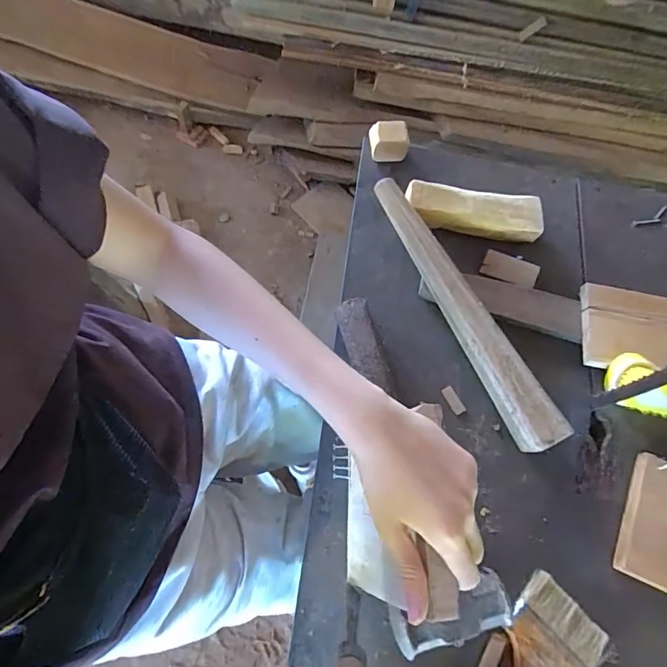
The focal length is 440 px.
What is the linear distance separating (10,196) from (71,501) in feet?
0.726

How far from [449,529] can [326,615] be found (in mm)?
229

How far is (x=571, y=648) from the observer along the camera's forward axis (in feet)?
1.449

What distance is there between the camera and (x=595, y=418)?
1.748 feet

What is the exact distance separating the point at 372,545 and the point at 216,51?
1.699 meters

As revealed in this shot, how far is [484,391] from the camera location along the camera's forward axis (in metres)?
0.528

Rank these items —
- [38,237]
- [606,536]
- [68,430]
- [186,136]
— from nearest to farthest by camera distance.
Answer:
1. [38,237]
2. [68,430]
3. [606,536]
4. [186,136]

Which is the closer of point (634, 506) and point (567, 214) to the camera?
point (634, 506)

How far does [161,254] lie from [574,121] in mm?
1432

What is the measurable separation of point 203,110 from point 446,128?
0.802 metres

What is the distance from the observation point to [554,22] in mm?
1231

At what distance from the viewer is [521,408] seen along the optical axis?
48.5 centimetres

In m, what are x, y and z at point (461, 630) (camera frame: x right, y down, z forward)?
(0.117, 0.273, 0.408)

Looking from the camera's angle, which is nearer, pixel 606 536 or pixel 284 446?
pixel 606 536

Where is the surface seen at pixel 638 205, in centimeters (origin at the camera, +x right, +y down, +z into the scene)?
(43.9, -18.4, 64.0)

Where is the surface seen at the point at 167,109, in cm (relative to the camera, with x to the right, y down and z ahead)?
(-55.8, -75.4, 149.5)

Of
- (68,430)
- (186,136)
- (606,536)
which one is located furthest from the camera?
(186,136)

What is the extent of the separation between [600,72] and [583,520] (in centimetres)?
133.6

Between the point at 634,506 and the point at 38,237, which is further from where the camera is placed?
the point at 634,506

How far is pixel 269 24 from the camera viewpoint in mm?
1291

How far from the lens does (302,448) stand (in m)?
0.656

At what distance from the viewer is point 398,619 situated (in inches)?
16.04

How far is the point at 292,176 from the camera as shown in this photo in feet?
4.826
